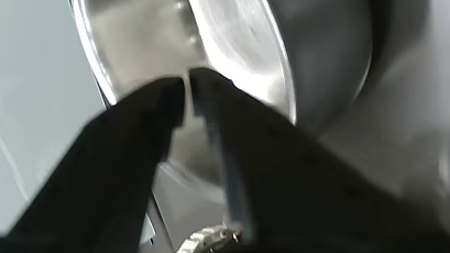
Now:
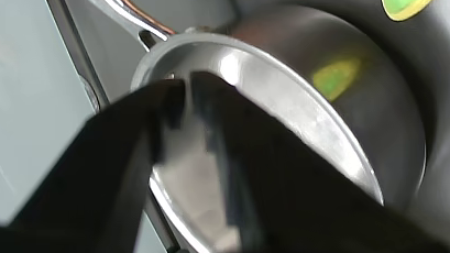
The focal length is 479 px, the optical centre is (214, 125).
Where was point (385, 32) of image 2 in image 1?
out of view
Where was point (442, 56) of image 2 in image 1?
out of view
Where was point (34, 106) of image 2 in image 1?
out of view
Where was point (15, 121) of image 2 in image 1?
out of view
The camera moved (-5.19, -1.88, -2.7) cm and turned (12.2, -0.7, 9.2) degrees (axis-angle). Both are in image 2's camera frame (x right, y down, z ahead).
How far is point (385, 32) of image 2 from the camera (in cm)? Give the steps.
Same point in image 1: out of view, so can't triangulate
Depth ≈ 30.1 cm
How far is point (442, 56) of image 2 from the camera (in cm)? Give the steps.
Same point in image 1: out of view, so can't triangulate
Depth ≈ 28.0 cm
